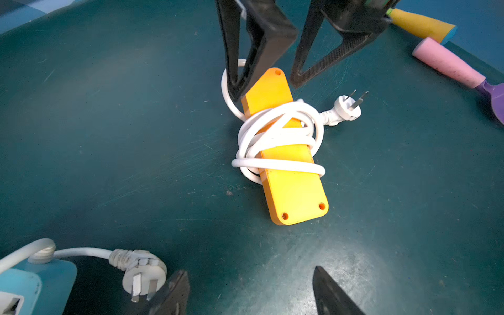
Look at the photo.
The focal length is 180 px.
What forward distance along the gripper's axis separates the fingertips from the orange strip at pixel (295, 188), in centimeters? About 7.3 centimeters
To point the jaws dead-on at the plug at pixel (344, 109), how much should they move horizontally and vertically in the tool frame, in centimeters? Right by 11.7 centimeters; up by 5.2 centimeters
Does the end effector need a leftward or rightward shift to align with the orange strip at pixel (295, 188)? Right
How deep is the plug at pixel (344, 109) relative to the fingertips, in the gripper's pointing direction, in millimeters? About 159 millimeters
